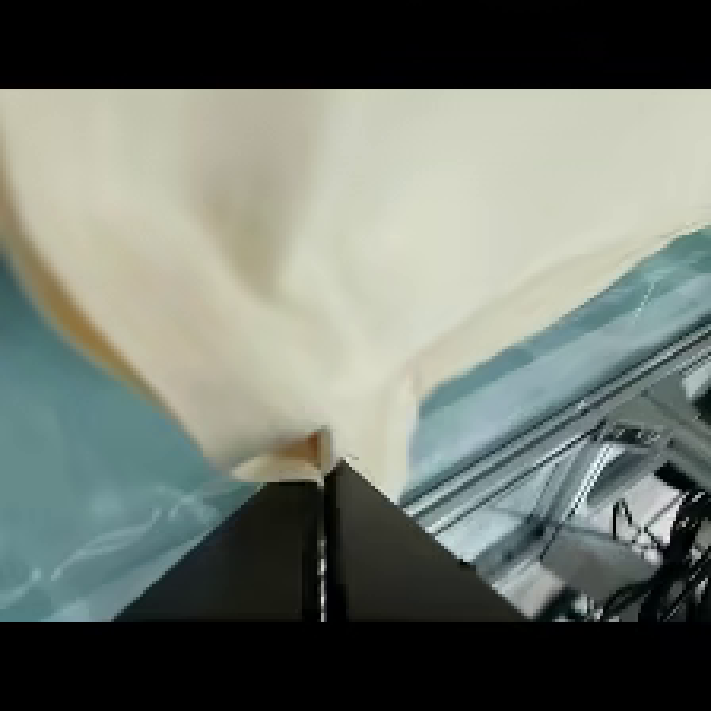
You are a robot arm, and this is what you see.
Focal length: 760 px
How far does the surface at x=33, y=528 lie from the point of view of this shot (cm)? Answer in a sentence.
Relative to the camera, the surface at x=33, y=528 sits at a depth of 18.7 centimeters.
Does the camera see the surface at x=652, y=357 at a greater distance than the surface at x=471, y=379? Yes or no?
Yes.
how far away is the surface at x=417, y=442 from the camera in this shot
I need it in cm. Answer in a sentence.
From where the picture was taken, the surface at x=417, y=442 is about 30.3 centimeters away.
